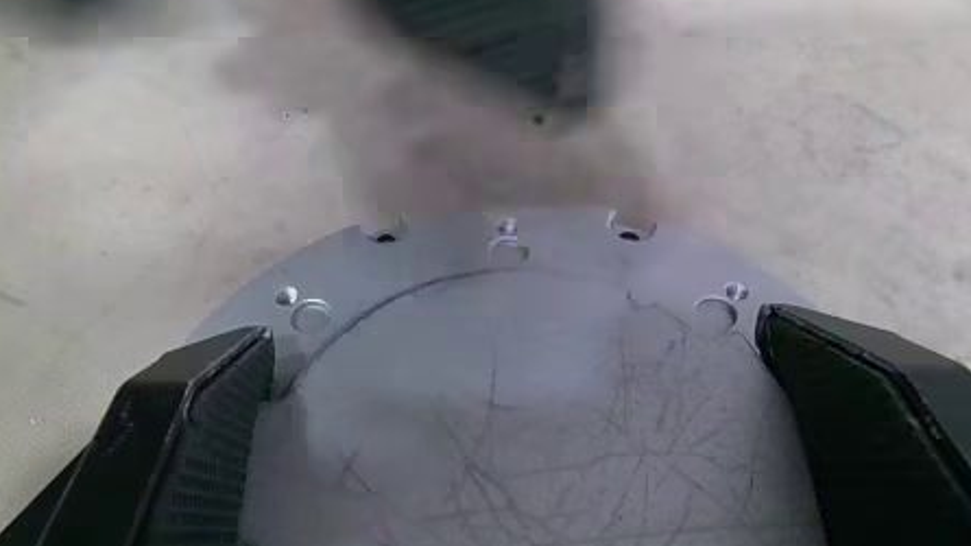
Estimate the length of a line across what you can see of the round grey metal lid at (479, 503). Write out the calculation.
True size ~ 6.0 cm
Opposite edges: (244, 535), (802, 460)
Size in the image = sqrt((802 - 244)**2 + (535 - 460)**2) = 563 px
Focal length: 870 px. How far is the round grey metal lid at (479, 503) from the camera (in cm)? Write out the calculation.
Distance = focal length * true size / size in the image = 870 * 6.0 / 563 = 9.3 cm
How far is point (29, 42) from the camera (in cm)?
18.0
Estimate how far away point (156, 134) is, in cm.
16.5
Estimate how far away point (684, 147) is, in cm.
16.3
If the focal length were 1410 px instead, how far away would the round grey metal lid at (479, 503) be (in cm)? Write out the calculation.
Distance = focal length * true size / size in the image = 1410 * 6.0 / 563 = 15.0 cm
